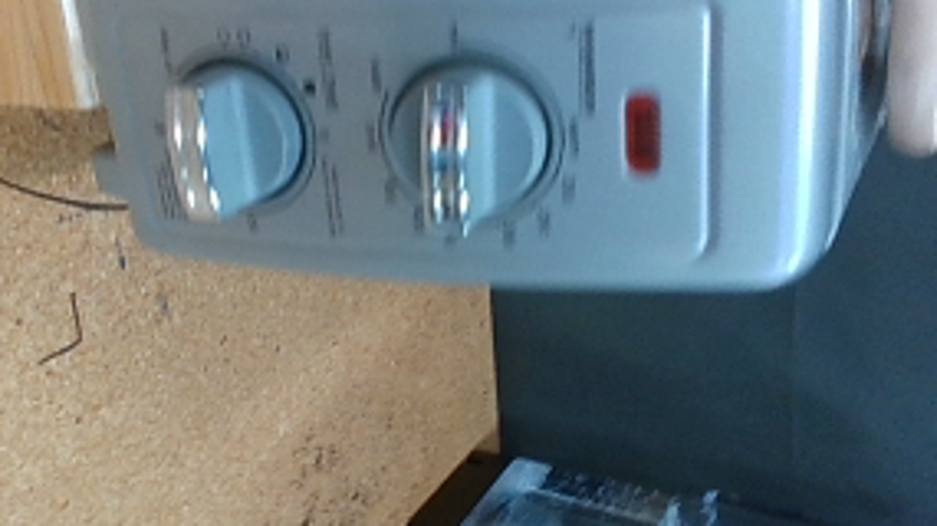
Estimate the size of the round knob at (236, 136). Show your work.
Real size ~ 3.6 cm
Edge pixels: (236, 64), (236, 212)
Apparent size = 212 - 64 = 148 px
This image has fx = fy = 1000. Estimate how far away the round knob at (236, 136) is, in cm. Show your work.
Depth = focal length * real size / apparent size = 1000 * 3.6 / 148 = 24.3 cm
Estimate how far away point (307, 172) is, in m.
0.249
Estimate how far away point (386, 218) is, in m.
0.245
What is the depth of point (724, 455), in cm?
63.1
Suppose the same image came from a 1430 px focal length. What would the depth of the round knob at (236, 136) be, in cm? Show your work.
Depth = focal length * real size / apparent size = 1430 * 3.6 / 148 = 34.8 cm
